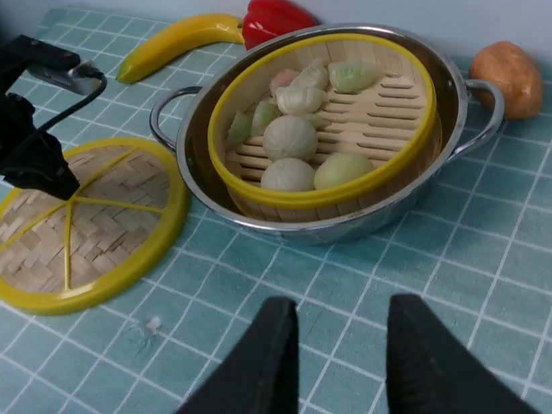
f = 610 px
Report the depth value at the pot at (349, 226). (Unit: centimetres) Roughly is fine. 51 cm
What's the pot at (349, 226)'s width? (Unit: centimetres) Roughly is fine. 27 cm
